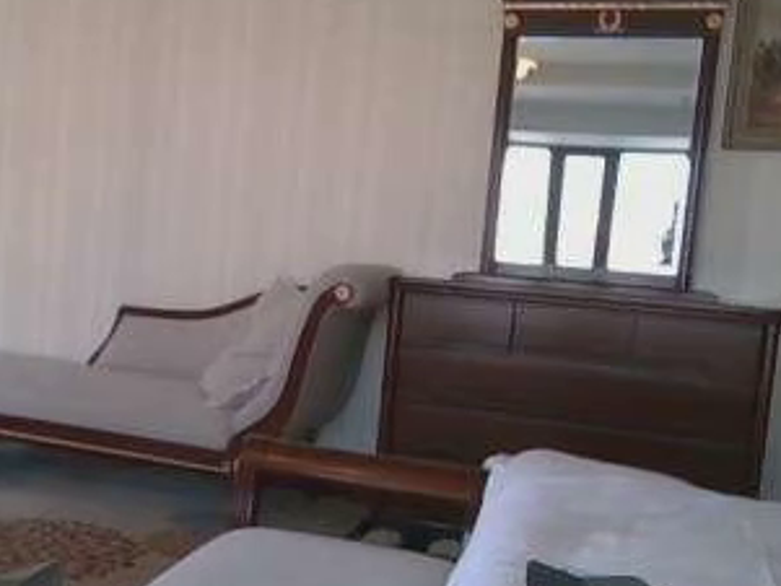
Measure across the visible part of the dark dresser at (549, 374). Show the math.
True size ≈ 113.2 cm
Edge pixels: (387, 356), (768, 400)
Size in the image = √((768 - 387)² + (400 - 356)²) = 384 px
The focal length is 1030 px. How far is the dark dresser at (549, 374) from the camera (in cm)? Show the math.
Distance from the camera = focal length × true size / size in the image = 1030 × 113.2 / 384 = 303.6 cm
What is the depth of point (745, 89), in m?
3.352
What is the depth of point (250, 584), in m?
1.547
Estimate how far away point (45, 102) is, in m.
4.231
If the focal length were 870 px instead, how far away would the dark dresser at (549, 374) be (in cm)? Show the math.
Distance from the camera = focal length × true size / size in the image = 870 × 113.2 / 384 = 256.5 cm
